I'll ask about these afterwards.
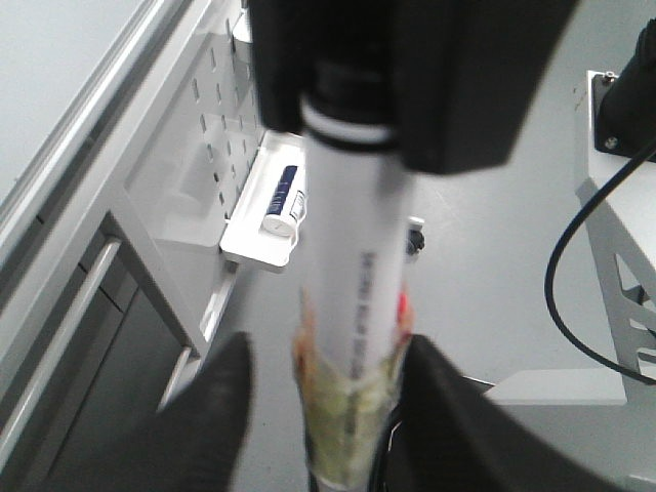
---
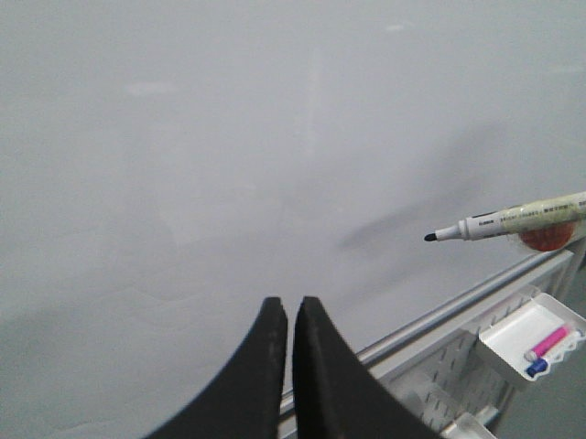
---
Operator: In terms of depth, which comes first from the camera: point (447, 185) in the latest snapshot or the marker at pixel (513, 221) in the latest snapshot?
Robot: marker at pixel (513, 221) in the latest snapshot
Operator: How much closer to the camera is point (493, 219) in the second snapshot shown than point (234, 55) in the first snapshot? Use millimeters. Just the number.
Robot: 229
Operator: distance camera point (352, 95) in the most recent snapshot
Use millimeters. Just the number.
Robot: 265
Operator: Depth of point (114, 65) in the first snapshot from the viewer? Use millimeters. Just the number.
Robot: 283
